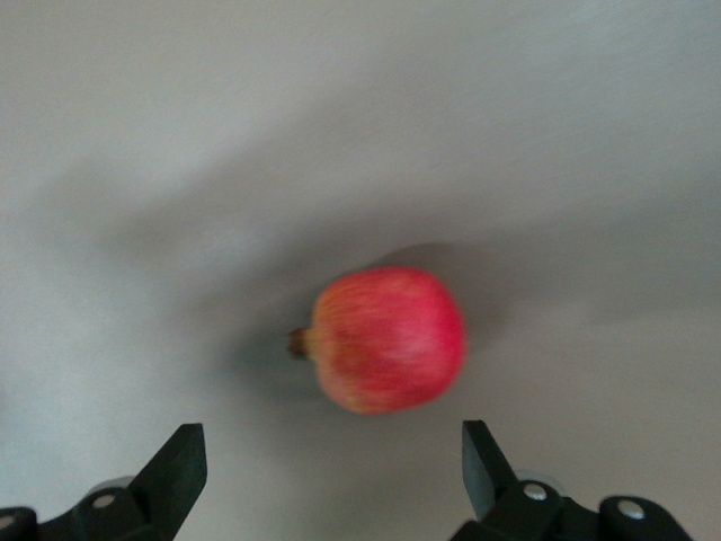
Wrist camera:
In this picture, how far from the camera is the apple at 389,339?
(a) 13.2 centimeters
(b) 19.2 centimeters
(b) 19.2 centimeters

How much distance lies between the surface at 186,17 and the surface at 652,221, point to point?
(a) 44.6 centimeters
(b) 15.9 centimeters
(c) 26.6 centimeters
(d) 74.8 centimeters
(c) 26.6 centimeters

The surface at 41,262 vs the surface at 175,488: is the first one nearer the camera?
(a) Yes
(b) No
(b) No

